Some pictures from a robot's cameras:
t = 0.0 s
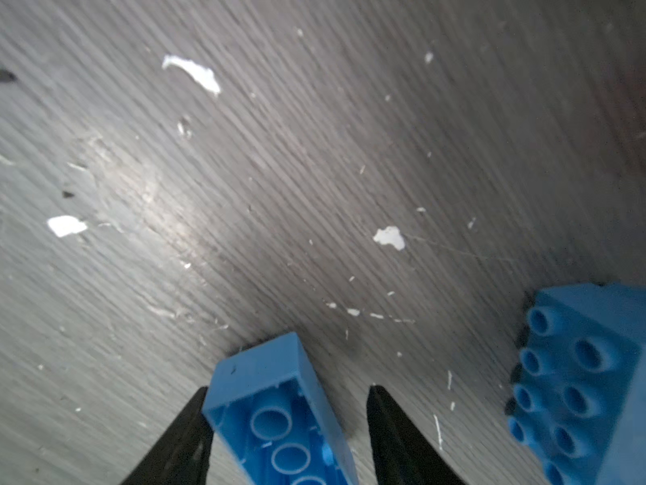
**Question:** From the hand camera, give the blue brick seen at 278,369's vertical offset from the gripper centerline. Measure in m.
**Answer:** 0.020 meters up

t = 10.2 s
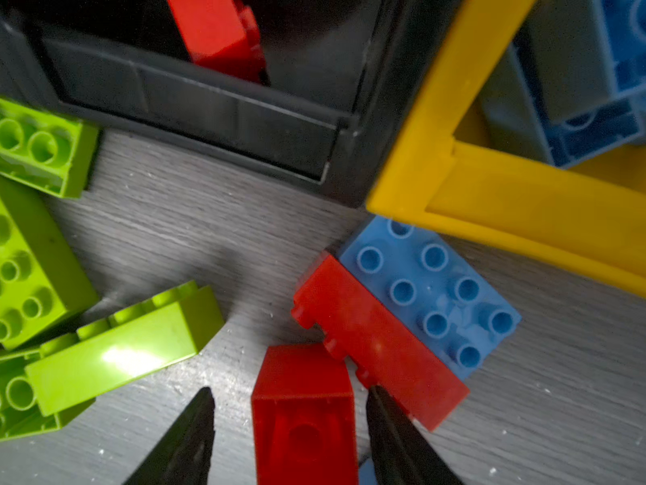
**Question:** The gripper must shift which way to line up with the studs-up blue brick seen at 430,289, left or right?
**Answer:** Right

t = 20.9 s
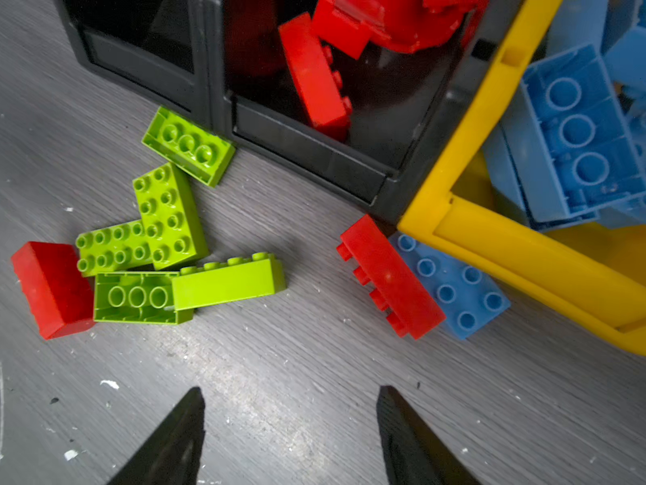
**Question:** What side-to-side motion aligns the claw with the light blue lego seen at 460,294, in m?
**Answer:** 0.091 meters right

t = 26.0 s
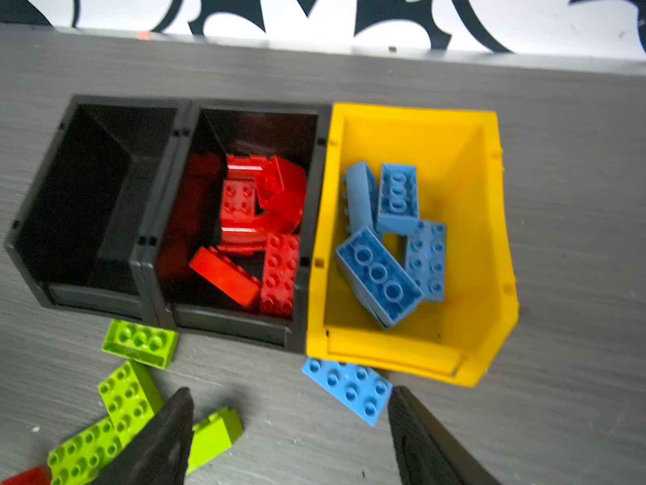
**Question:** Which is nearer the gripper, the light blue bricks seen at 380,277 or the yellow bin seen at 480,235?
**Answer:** The light blue bricks

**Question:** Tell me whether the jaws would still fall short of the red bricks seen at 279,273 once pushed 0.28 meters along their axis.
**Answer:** No

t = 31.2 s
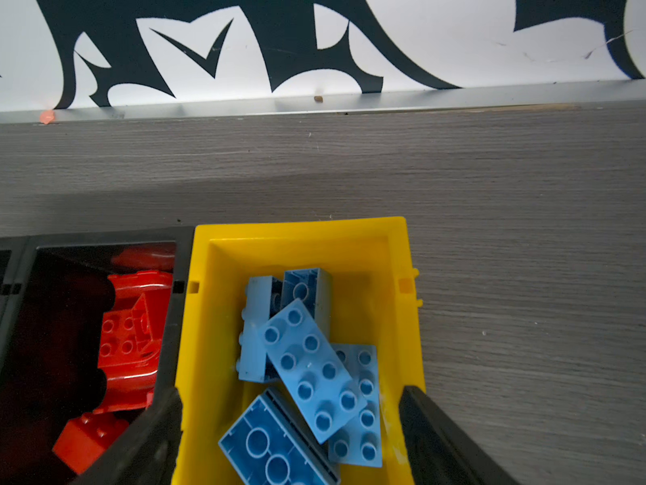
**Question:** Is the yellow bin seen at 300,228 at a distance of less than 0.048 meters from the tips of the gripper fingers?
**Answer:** No

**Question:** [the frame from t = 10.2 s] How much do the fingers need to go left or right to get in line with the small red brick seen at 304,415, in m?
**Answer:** 0.004 meters right

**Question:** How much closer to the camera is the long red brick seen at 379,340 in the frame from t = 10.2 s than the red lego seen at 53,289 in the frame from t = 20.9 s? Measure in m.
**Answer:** 0.094 meters

